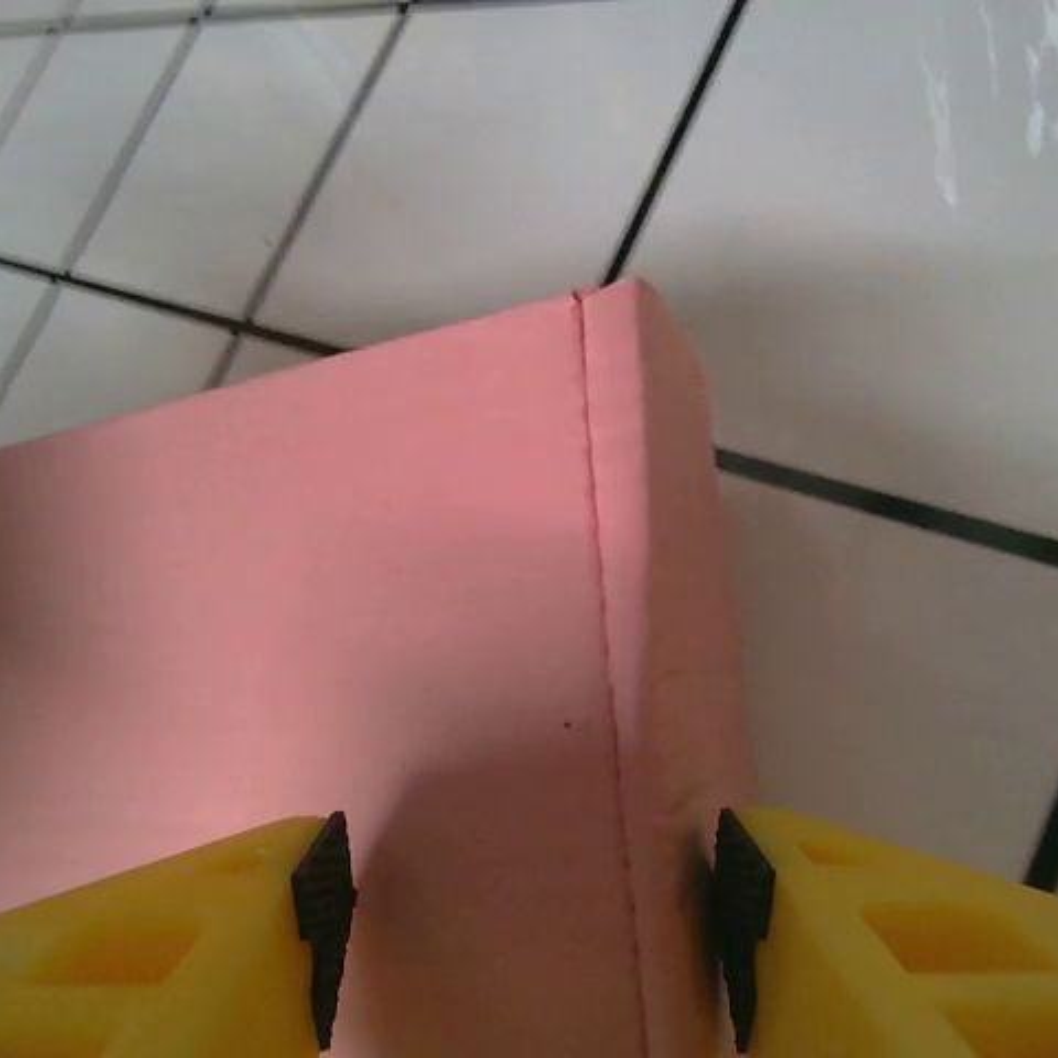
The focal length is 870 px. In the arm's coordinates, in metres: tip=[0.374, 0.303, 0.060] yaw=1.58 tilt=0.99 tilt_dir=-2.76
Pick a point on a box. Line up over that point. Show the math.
Box: at (250, 594)
Spot straight below the gripper: (530, 859)
Offset right in the image ≈ -0.034 m
Offset up in the image ≈ 0.033 m
Image right, in the arm's axes = (cos(yaw), sin(yaw)) = (cos(1.58), sin(1.58)) = (-0.009, 1.000)
Image up, in the arm's axes = (-sin(yaw), cos(yaw)) = (-1.000, -0.009)
Move = offset right · image right + offset up · image up = -0.034 · (-0.009, 1.000) + 0.033 · (-1.000, -0.009) = (-0.033, -0.034) m
Target = tip + move = (0.374, 0.303) + (-0.033, -0.034) = (0.341, 0.269) m
Distance to move = √((-0.033)² + (-0.034)²) = 0.047 m
Lined up before the move (within 0.02 m)? 0.047 ≥ 0.02, so no
